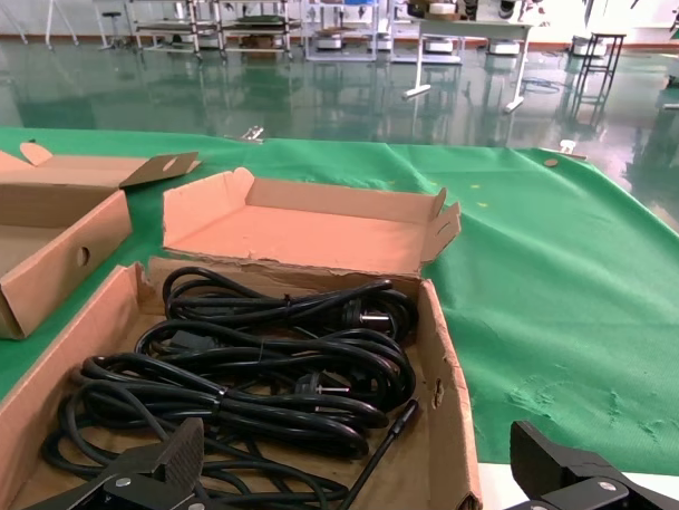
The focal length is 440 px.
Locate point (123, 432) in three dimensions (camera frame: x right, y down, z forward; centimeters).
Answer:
(-13.1, 10.8, 26.5)

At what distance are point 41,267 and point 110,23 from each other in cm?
501.2

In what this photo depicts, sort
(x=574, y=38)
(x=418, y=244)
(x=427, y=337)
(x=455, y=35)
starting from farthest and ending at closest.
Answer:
(x=574, y=38)
(x=455, y=35)
(x=418, y=244)
(x=427, y=337)

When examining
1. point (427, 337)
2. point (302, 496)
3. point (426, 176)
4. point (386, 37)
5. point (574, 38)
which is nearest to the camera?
point (302, 496)

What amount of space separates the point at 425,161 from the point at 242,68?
3.665 metres

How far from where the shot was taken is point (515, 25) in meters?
2.258

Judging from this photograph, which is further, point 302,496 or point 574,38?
point 574,38

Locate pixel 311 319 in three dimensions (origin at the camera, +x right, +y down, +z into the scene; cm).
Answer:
(-2.0, 4.7, 32.2)

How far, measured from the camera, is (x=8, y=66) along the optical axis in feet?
12.890

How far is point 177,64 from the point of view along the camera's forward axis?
4.001 m

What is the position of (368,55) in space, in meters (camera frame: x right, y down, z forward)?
(0.265, -1.815, 3.937)

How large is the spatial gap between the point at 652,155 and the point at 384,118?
1.516m

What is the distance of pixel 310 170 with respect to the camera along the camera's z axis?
0.617 metres

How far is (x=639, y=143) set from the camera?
7.992ft

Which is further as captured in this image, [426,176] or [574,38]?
[574,38]

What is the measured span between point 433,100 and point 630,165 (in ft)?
4.387

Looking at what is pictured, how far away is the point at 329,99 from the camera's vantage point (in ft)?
10.162

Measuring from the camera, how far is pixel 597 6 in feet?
10.859

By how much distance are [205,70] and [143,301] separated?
156.16 inches

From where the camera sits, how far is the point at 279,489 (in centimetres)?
23.4

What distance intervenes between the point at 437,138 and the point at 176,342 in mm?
2420

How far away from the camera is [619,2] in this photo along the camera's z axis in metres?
3.268

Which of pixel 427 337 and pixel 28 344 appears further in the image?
pixel 28 344
